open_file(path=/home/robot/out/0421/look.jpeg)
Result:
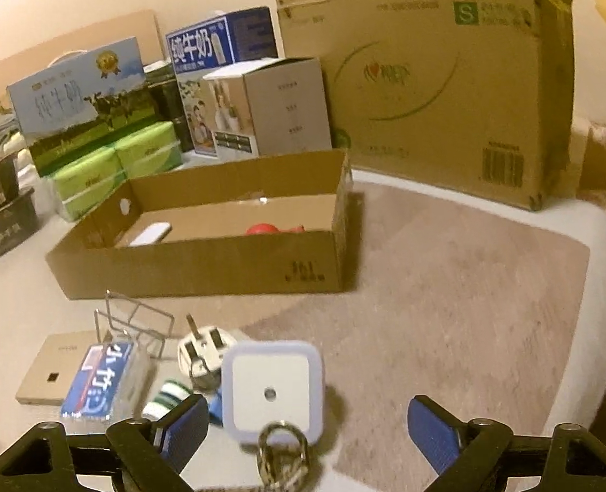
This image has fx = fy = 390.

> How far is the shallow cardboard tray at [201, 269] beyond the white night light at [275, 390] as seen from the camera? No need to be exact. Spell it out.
fourteen centimetres
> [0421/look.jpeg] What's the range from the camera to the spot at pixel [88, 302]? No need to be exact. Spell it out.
forty-two centimetres
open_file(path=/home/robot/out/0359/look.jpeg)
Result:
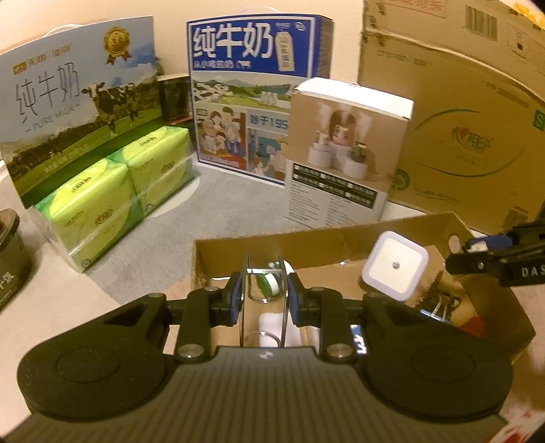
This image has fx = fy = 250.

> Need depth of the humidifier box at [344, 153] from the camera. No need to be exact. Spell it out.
twenty-six centimetres
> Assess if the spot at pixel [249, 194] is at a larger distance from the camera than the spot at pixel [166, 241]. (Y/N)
Y
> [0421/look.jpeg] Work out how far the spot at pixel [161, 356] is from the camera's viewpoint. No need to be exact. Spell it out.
thirty-two centimetres
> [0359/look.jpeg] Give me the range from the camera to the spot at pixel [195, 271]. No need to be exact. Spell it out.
twenty-one centimetres
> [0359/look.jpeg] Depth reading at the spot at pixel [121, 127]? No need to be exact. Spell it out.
thirty-two centimetres
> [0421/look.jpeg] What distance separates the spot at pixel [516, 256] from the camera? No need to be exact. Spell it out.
thirty-seven centimetres
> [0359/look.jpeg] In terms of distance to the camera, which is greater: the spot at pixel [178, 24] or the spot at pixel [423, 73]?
the spot at pixel [178, 24]
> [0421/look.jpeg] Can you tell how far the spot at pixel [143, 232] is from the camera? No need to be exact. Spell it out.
fifty-two centimetres
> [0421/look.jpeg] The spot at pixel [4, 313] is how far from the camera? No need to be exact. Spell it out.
forty-four centimetres
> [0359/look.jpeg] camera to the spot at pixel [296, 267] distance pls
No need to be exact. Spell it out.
twenty-nine centimetres
